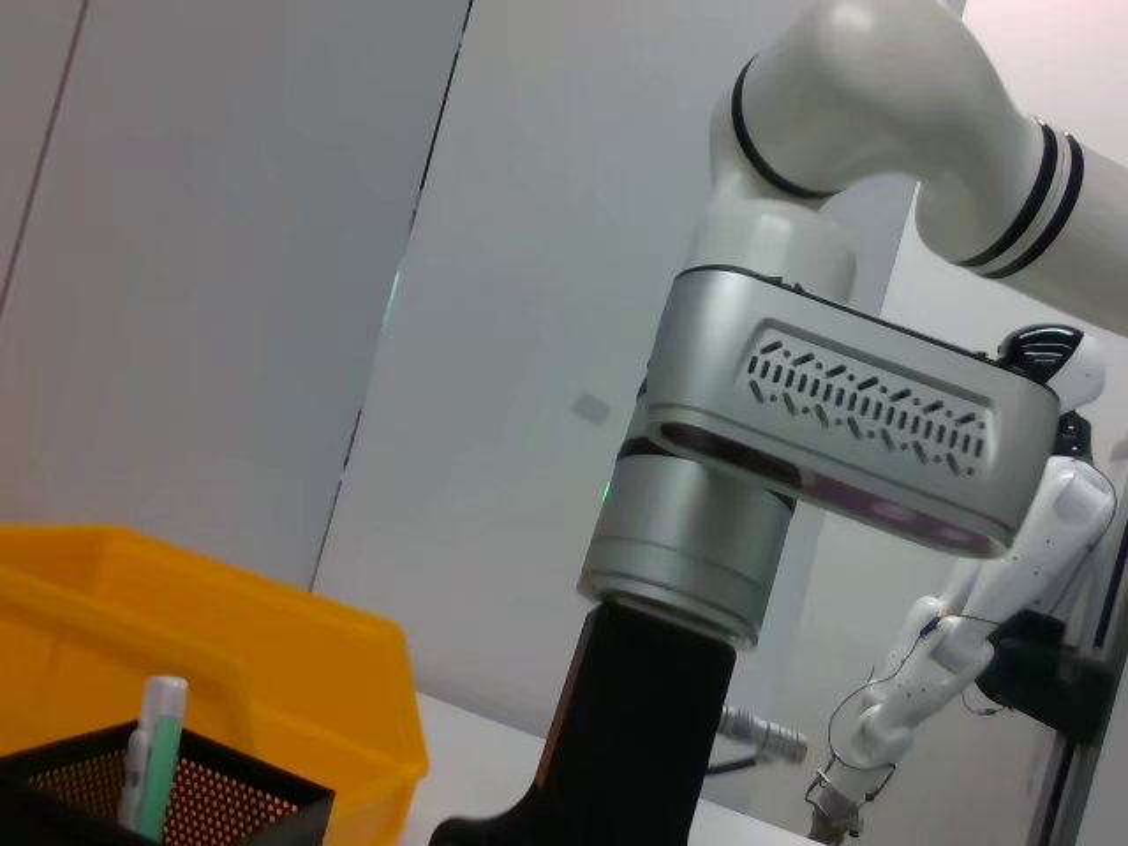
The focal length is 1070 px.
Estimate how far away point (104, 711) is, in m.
0.431
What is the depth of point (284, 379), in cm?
81.6
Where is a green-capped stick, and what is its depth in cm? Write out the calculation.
Pixel: (152, 749)
Endpoints: (128, 752), (175, 761)
Span in the image = √((175 − 128)² + (761 − 752)²) = 48 px
Actual span ≈ 1.4 cm
Depth = focal length × actual span / span in the image = 1070 × 1.4 / 48 = 31.2 cm
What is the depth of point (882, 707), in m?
1.945
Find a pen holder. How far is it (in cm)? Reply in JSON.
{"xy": [178, 802], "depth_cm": 34.9}
